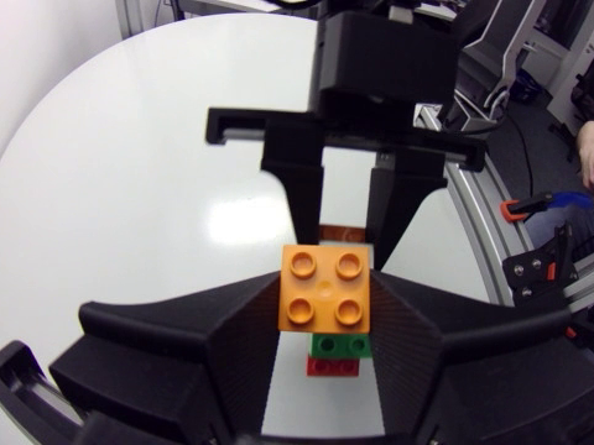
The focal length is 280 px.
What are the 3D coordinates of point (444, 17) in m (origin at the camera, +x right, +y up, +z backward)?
(0.687, 0.967, -0.933)

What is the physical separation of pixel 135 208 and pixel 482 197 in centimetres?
44.3

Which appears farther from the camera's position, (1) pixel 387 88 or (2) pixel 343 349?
(2) pixel 343 349

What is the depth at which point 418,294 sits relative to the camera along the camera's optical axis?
65 millimetres

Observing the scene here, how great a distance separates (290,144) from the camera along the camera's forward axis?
13.1 cm

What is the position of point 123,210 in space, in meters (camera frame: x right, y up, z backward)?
(-0.220, 0.010, -0.306)

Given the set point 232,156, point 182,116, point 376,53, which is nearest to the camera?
point 376,53

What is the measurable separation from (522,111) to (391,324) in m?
2.902

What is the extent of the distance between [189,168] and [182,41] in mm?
437

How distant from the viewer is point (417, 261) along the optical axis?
0.299m

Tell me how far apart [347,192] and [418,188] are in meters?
0.210

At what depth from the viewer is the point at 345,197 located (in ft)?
1.108

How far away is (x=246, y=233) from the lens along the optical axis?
0.306 m

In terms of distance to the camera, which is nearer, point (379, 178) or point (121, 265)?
point (379, 178)

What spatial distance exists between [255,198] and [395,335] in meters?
0.281

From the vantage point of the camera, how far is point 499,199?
0.997 feet

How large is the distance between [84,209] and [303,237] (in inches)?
13.09

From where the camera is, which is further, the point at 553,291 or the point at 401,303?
the point at 553,291

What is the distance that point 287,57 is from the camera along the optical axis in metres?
0.505

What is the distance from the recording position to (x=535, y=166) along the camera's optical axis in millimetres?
1459

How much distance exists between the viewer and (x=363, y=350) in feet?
0.434

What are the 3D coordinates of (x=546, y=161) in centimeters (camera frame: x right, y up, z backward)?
(194.3, 44.2, -151.7)

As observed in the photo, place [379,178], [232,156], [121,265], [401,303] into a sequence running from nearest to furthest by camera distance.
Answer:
[401,303]
[379,178]
[121,265]
[232,156]
